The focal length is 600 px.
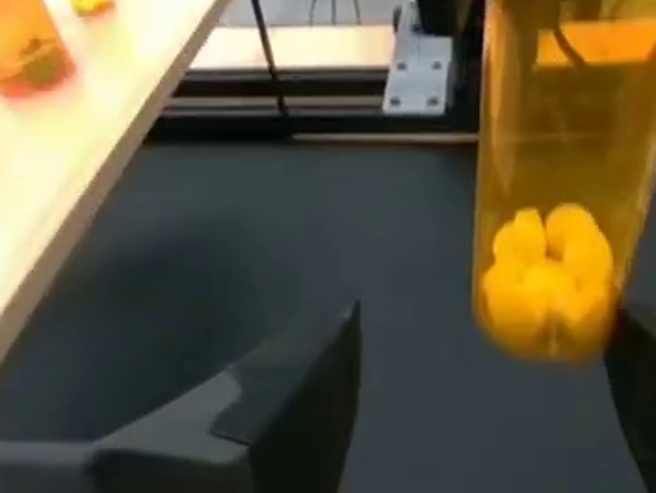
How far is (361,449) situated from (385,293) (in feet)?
0.336

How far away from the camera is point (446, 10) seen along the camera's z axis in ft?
0.194

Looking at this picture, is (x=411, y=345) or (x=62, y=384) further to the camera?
(x=62, y=384)

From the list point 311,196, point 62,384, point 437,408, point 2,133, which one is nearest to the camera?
point 2,133

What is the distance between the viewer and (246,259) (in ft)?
1.395

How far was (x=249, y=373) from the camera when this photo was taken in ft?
0.257

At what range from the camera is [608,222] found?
0.078 metres

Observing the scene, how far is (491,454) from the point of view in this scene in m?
0.303

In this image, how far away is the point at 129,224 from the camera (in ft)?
1.544

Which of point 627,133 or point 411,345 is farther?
point 411,345

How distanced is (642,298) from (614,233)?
307 millimetres

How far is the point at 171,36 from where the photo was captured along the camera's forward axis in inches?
13.59

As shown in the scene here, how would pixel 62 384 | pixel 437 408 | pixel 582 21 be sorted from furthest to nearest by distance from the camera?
pixel 62 384, pixel 437 408, pixel 582 21

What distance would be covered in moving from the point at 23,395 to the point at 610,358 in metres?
0.368

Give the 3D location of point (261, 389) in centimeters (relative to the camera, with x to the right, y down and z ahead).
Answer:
(-0.7, 1.7, 7.3)

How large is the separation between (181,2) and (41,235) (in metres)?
0.189

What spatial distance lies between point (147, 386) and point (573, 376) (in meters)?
0.244

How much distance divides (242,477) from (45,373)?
1.215ft

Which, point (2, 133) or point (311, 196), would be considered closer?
point (2, 133)

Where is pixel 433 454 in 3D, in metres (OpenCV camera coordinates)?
(0.055, 0.107, 0.309)

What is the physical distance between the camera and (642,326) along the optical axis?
0.274ft

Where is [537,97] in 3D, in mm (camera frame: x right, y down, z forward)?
(26, -18, 70)

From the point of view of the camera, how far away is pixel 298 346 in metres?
0.086
